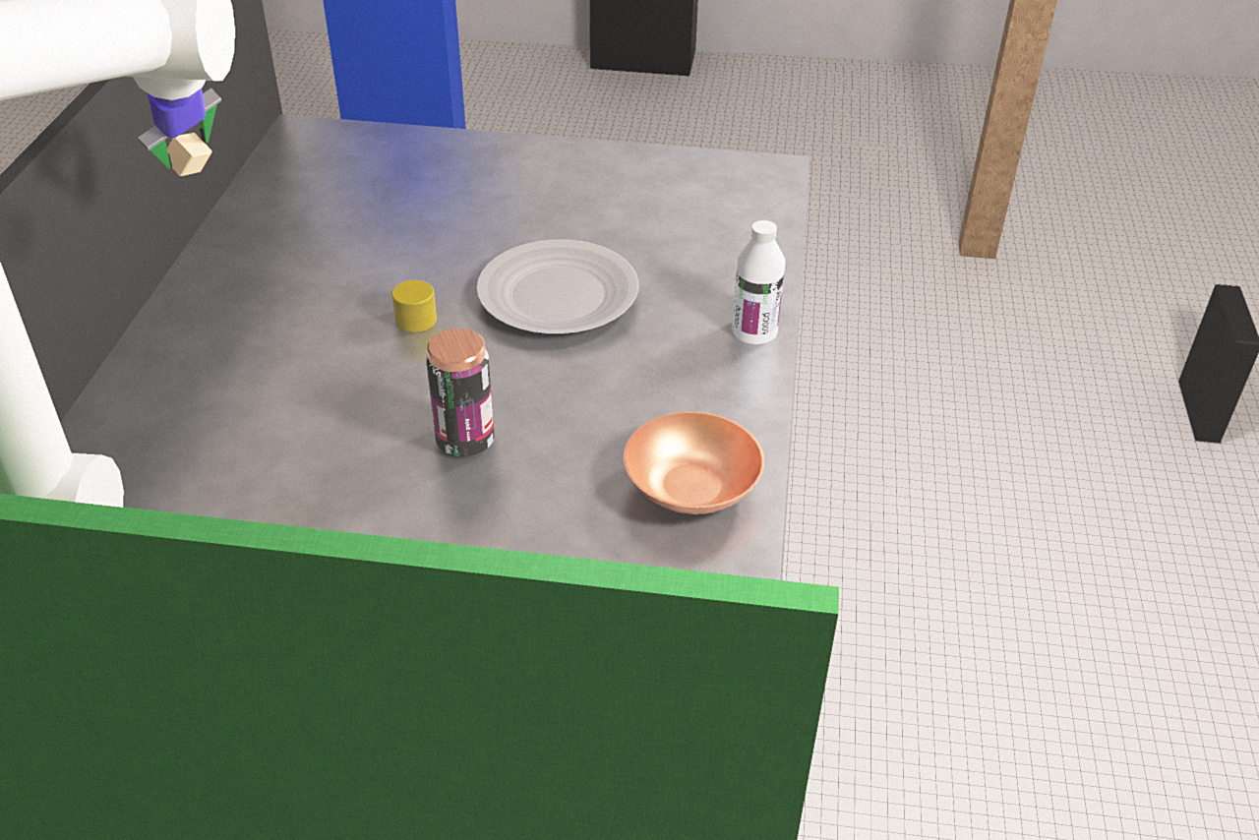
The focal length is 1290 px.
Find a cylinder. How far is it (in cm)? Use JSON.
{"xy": [414, 306], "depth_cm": 166.0}
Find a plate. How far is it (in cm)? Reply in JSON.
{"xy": [558, 286], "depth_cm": 176.2}
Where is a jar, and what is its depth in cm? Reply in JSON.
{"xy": [460, 391], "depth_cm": 143.8}
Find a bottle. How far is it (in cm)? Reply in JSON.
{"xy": [758, 286], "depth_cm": 161.8}
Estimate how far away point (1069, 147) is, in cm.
369.0
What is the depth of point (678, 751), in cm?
81.9
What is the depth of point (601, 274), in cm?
177.9
